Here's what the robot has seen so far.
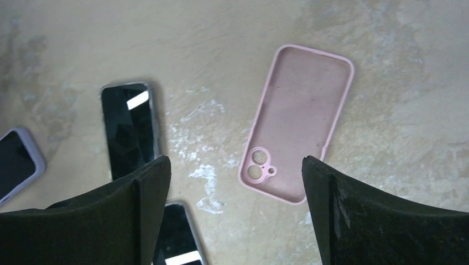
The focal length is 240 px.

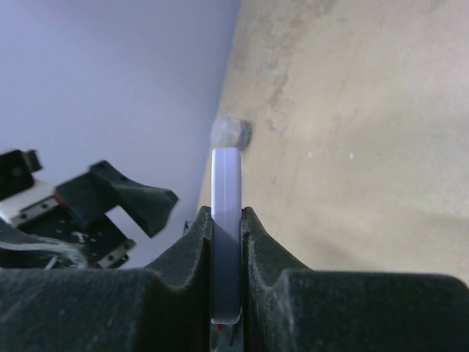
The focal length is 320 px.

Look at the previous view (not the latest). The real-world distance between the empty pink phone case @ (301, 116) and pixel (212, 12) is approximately 15 centimetres.
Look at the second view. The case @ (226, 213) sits 12 centimetres from the camera.
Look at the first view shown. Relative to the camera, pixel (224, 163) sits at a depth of 27 centimetres.
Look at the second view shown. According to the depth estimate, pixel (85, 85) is 68 centimetres from the camera.
